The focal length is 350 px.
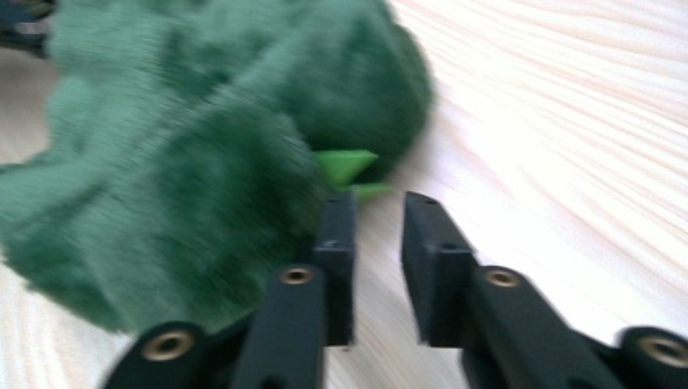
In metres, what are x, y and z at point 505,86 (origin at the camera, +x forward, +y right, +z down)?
(0.176, 0.081, -0.054)

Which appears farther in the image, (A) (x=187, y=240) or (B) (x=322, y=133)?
(B) (x=322, y=133)

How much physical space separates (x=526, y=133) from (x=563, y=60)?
0.055m

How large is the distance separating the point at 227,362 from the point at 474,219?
4.39 inches

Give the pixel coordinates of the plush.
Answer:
[195, 162]

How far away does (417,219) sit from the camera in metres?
0.088

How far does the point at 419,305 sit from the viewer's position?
8.1 centimetres

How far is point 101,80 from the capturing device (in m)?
0.128

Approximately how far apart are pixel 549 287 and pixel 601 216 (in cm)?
3.8

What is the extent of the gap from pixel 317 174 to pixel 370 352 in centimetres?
6.8

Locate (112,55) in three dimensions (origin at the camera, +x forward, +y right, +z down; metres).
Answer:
(0.128, -0.085, -0.051)

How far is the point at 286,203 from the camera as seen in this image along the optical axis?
98mm

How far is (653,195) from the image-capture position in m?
0.138

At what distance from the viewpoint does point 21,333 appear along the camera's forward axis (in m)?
0.144

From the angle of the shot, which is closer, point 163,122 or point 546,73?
point 163,122

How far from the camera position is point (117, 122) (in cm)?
11.6

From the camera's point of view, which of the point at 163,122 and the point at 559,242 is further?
the point at 559,242

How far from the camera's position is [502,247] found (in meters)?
0.136
